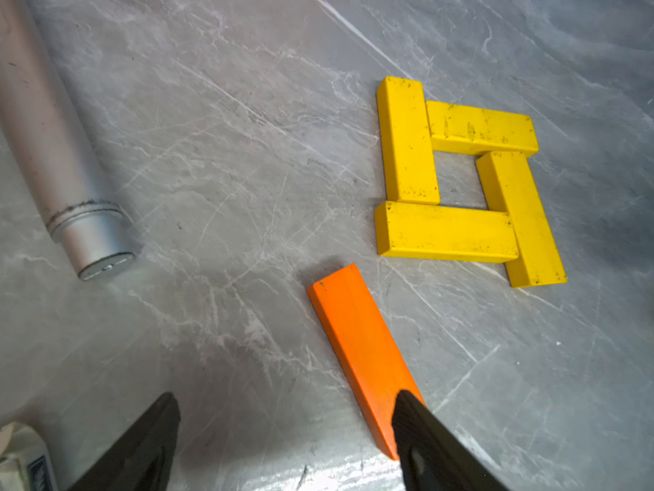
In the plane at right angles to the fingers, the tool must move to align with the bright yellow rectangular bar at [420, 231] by 8.1 cm right and 1.8 cm up.
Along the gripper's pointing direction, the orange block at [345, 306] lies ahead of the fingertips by 6.0 cm.
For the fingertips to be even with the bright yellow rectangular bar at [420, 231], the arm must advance 9.5 cm.
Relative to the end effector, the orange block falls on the right.
